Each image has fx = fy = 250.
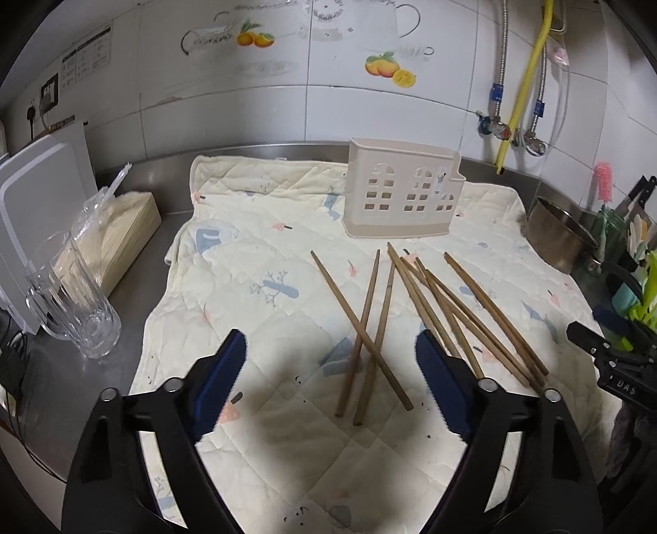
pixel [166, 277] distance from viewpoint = 30.5 cm
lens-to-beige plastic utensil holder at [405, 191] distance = 34.5 cm
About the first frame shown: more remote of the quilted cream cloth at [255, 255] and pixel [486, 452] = the quilted cream cloth at [255, 255]
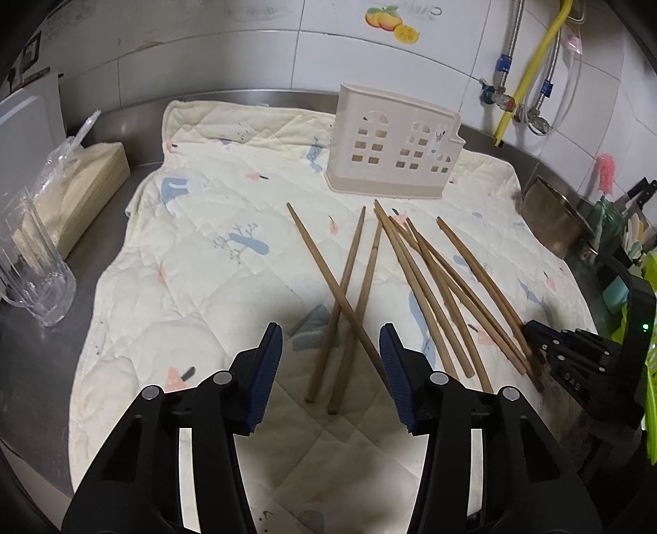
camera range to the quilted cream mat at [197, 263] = 21.7 cm
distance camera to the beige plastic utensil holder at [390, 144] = 28.9 cm
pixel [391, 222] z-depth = 29.6 cm
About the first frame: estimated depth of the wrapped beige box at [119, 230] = 29.5 cm
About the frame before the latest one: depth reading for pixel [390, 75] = 35.7 cm
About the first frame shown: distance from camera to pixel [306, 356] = 22.9 cm
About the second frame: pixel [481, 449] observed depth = 13.2 cm
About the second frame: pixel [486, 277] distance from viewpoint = 26.3 cm
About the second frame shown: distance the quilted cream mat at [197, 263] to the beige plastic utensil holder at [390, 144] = 26.3 cm
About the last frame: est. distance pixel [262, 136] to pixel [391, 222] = 24.4 cm
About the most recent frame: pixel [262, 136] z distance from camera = 35.5 cm
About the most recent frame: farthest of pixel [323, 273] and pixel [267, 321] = pixel [323, 273]
